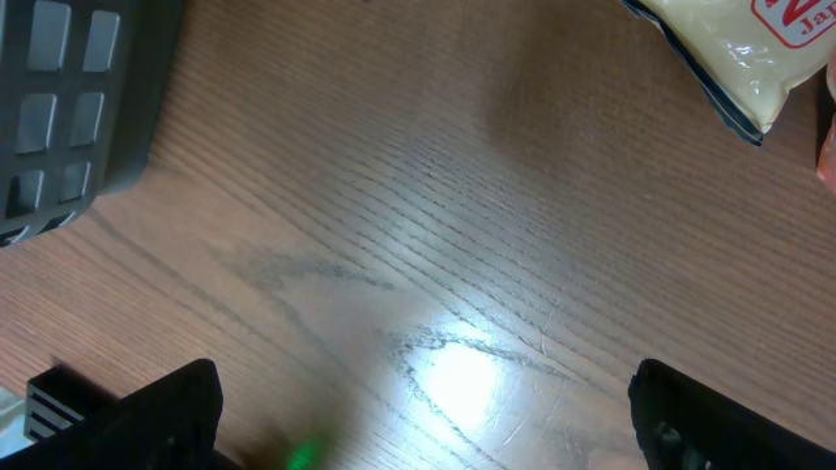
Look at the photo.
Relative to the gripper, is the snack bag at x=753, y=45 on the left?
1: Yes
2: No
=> 2
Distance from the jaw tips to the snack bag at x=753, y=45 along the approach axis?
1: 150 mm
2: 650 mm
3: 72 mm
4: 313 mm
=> 3
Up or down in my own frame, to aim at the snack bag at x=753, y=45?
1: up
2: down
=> 1
